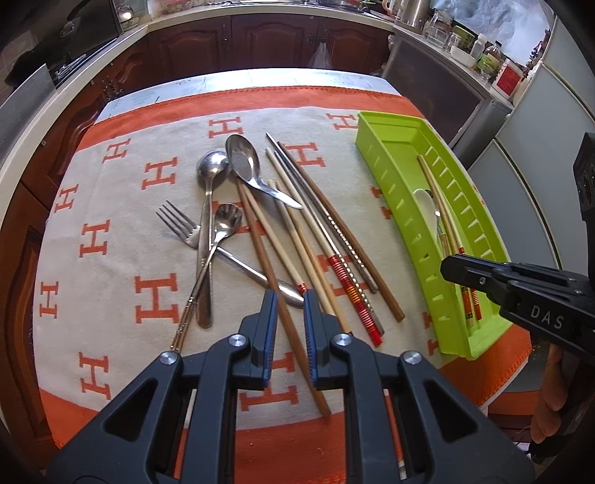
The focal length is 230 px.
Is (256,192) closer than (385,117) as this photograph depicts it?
Yes

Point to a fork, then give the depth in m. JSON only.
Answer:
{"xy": [179, 227], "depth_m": 0.206}

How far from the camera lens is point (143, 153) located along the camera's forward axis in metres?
0.249

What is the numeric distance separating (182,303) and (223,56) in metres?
1.007

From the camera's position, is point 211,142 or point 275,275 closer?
point 275,275

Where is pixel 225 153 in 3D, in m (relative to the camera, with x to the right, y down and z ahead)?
(-0.078, -0.095, 0.251)

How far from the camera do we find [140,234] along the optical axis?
0.649ft

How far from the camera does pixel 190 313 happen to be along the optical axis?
0.557 ft

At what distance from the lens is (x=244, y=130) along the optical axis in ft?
0.911

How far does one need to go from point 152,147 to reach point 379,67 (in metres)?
1.146

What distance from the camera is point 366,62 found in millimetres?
847

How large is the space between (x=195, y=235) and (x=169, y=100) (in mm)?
286

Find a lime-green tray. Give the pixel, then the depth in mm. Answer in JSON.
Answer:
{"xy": [376, 156], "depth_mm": 241}

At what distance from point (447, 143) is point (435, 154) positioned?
0.541m

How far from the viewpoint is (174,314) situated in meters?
0.169

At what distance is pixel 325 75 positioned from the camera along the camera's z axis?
399 mm

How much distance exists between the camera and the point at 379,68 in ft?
2.881

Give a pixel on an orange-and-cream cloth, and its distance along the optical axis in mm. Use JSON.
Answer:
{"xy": [119, 268], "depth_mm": 179}

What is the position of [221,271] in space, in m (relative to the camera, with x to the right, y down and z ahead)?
(-0.061, 0.033, 0.191)
